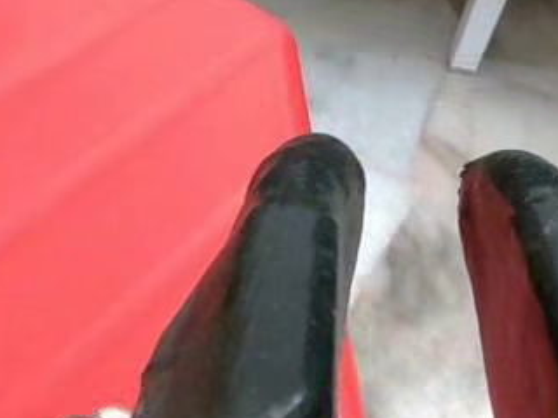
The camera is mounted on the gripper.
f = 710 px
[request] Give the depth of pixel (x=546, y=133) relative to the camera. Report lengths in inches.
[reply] About 36.3 in.
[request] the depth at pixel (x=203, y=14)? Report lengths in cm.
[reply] About 30.7 cm.
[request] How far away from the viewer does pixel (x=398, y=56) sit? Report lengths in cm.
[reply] About 97.4 cm.
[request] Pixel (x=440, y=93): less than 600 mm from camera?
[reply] No.
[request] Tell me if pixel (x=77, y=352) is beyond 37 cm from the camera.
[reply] No.
